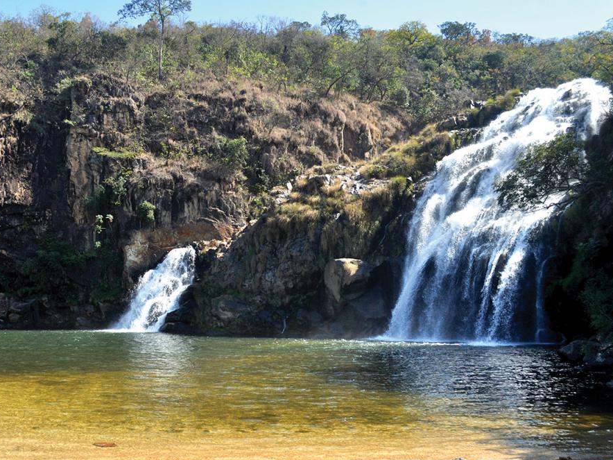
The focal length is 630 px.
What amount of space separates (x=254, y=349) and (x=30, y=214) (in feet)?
82.3

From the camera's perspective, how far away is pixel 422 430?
11.9 m

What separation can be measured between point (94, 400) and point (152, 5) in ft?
153

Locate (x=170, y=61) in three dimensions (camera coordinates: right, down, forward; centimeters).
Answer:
(-1189, -1476, 5509)

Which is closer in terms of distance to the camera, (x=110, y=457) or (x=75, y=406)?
(x=110, y=457)

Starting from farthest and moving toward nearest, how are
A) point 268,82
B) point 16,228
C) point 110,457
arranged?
point 268,82
point 16,228
point 110,457

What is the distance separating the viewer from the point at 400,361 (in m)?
20.9

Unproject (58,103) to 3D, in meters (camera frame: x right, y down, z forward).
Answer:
(-18.56, -9.45, 46.69)

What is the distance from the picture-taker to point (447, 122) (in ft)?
145

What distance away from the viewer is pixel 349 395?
15.3 meters

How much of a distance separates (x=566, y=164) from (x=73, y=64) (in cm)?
4142

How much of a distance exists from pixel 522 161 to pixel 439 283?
812 cm

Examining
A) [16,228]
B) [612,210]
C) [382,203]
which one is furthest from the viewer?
[16,228]

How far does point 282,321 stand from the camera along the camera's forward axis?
35.0 meters

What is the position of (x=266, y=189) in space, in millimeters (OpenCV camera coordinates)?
(-2924, -2935, 45972)

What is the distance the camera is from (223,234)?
41.7 metres

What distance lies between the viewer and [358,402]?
14.4 m

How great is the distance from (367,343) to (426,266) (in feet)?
17.5

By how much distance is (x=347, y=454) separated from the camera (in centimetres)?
1020

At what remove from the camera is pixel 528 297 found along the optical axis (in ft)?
85.8

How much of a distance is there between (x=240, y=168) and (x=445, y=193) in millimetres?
16397

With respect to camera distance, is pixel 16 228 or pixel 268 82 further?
pixel 268 82
